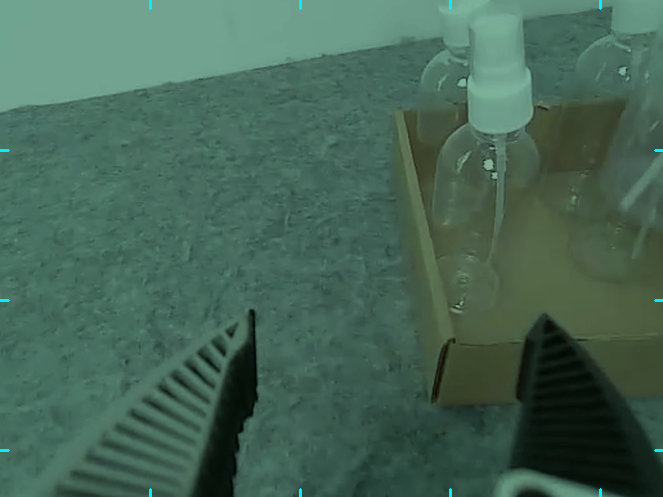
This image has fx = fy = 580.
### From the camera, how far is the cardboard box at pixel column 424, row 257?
approximately 27.8 cm

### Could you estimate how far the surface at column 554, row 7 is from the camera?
approximately 58.3 cm

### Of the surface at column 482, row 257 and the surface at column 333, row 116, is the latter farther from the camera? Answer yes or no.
yes

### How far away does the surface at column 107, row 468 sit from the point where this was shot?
approximately 8.4 cm

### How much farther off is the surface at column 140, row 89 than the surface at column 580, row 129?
approximately 16.2 cm

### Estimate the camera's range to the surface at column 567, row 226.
approximately 36.8 cm

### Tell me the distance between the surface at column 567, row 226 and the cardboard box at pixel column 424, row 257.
approximately 13.9 cm

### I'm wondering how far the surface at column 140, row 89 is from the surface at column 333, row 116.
approximately 18.5 cm

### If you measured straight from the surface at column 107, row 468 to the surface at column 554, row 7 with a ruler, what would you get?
approximately 62.4 cm

